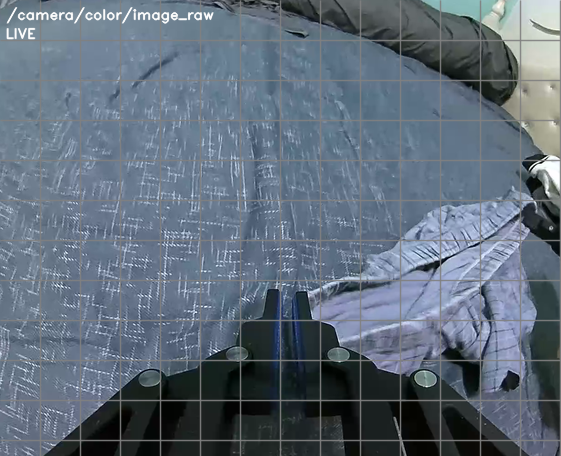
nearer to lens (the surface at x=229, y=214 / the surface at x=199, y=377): The surface at x=199, y=377.
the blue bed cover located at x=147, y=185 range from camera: 18 centimeters.
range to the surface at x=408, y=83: 55 centimeters.
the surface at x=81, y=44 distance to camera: 27 centimeters.
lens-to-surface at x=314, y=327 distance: 10 centimeters.
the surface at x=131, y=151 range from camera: 19 centimeters.
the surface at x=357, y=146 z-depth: 29 centimeters.
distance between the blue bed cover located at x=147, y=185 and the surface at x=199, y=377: 15 centimeters.
